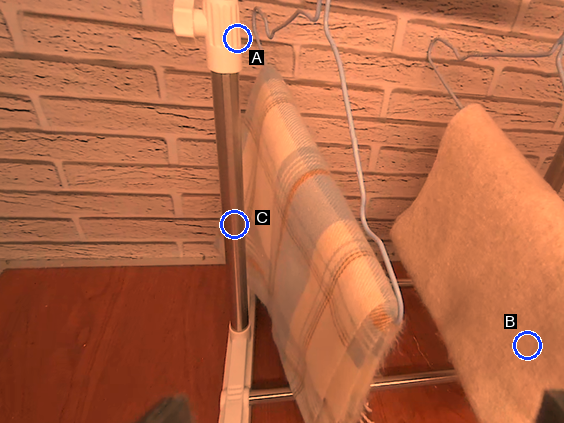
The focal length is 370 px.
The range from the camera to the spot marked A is 30.5 cm.
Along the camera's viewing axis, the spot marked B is 30.3 cm out.
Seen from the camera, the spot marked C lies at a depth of 41.0 cm.
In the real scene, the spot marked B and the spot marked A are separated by 35.1 cm, point to point.
